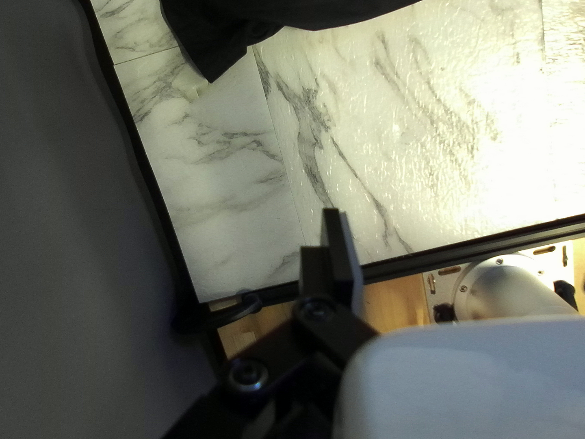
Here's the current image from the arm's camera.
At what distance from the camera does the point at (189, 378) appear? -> 57.5 cm.
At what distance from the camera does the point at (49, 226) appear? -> 37.0 cm.
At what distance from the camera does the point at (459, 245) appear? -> 56.3 cm.
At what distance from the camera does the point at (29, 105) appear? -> 37.6 cm.
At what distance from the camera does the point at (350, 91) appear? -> 50.5 cm.
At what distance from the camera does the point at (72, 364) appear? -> 36.3 cm.
